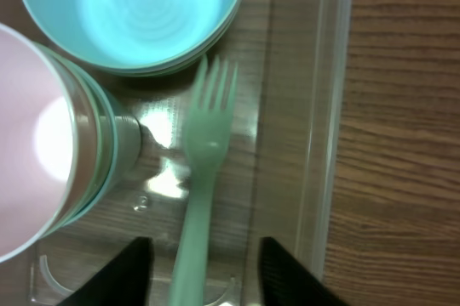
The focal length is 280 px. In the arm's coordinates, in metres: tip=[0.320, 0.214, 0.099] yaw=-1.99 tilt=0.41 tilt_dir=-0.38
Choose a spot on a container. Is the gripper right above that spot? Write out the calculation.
Container: at (284, 37)
Going straight down, the gripper lands at: (203, 197)
Offset right in the image ≈ 0.058 m
Offset up in the image ≈ 0.117 m
Image right, in the arm's axes = (cos(yaw), sin(yaw)) = (cos(-1.99), sin(-1.99)) = (-0.407, -0.913)
Image up, in the arm's axes = (-sin(yaw), cos(yaw)) = (0.913, -0.407)
Move = offset right × image right + offset up × image up = 0.058 × (-0.407, -0.913) + 0.117 × (0.913, -0.407) = (0.083, -0.101) m
Goal = tip + move = (0.320, 0.214) + (0.083, -0.101) = (0.403, 0.113) m
Length of the move = √(0.083² + (-0.101)²) = 0.131 m
Lined up (within 0.02 m)? 0.131 ≥ 0.02, so no
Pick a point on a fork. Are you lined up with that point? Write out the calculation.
Fork: at (207, 127)
Going straight down, the gripper lands at: (203, 197)
Offset right in the image ≈ 0.002 m
Offset up in the image ≈ 0.051 m
Image right, in the arm's axes = (cos(yaw), sin(yaw)) = (cos(-1.99), sin(-1.99)) = (-0.407, -0.913)
Image up, in the arm's axes = (-sin(yaw), cos(yaw)) = (0.913, -0.407)
Move = offset right × image right + offset up × image up = 0.002 × (-0.407, -0.913) + 0.051 × (0.913, -0.407) = (0.046, -0.023) m
Goal = tip + move = (0.320, 0.214) + (0.046, -0.023) = (0.366, 0.191) m
Length of the move = √(0.046² + (-0.023)²) = 0.051 m
Lined up (within 0.02 m)? 0.051 ≥ 0.02, so no
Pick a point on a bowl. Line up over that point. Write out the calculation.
Bowl: at (135, 36)
Going straight down, the gripper lands at: (203, 197)
Offset right in the image ≈ -0.045 m
Offset up in the image ≈ 0.109 m
Image right, in the arm's axes = (cos(yaw), sin(yaw)) = (cos(-1.99), sin(-1.99)) = (-0.407, -0.913)
Image up, in the arm's axes = (-sin(yaw), cos(yaw)) = (0.913, -0.407)
Move = offset right × image right + offset up × image up = -0.045 × (-0.407, -0.913) + 0.109 × (0.913, -0.407) = (0.118, -0.003) m
Goal = tip + move = (0.320, 0.214) + (0.118, -0.003) = (0.438, 0.211) m
Length of the move = √(0.118² + (-0.003)²) = 0.118 m
Lined up before the move (within 0.02 m)? 0.118 ≥ 0.02, so no
